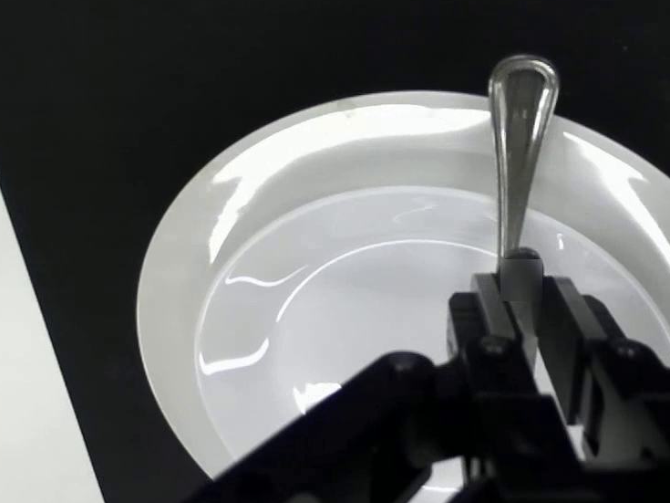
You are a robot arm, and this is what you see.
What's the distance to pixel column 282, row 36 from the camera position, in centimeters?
Estimated at 22.7 cm.
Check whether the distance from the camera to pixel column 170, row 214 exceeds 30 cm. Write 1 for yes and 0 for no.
0
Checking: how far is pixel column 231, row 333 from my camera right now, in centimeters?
27.7 cm or so.
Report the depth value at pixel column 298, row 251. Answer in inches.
Roughly 9.9 in.
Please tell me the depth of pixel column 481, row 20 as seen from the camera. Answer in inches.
I'd say 8.1 in.
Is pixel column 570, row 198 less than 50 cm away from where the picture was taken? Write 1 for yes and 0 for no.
1
